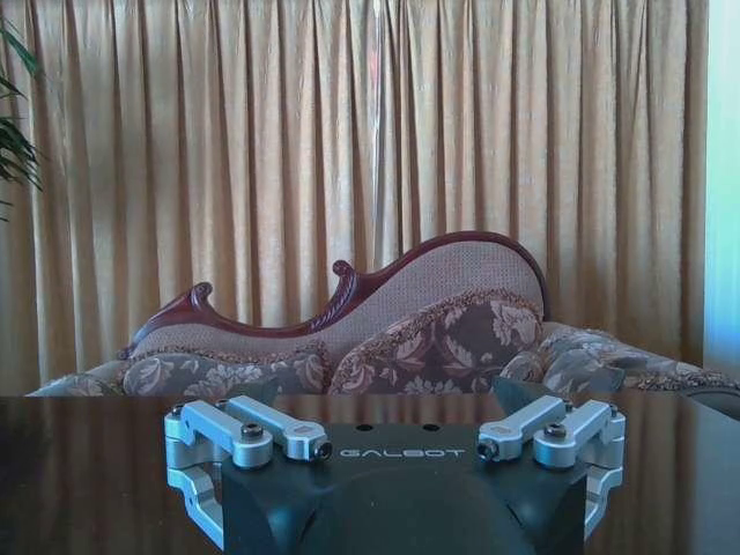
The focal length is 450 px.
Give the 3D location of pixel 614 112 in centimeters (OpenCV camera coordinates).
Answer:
(127.8, -86.3, 230.4)

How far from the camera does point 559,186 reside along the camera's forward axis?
2.33 m

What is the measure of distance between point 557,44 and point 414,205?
1.10 meters

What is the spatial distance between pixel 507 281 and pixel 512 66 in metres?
1.27

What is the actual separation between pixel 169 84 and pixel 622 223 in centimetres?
243.9

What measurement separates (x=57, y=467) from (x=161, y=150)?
222.1 cm

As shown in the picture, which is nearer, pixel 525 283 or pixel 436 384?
pixel 436 384

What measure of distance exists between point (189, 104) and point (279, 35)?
1.896 ft

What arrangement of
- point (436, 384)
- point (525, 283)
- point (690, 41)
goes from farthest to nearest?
point (690, 41) > point (525, 283) > point (436, 384)

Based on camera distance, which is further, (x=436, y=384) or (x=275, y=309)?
(x=275, y=309)

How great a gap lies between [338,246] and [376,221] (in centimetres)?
23.3

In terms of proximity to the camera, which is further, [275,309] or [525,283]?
[275,309]

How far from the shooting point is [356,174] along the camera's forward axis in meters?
2.30

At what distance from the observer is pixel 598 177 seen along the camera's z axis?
7.621 feet

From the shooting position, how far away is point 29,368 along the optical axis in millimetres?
2368

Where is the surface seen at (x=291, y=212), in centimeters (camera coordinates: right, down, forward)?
(-37.5, -35.2, 232.5)

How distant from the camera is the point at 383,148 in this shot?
2292mm

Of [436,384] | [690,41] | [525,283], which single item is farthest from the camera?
[690,41]

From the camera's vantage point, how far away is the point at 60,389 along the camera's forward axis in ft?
4.60

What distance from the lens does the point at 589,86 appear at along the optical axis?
230.9 cm

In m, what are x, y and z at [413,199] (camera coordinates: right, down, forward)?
(0.248, -0.420, 2.339)

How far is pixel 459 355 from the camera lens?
1496 mm

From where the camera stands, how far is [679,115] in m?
2.28
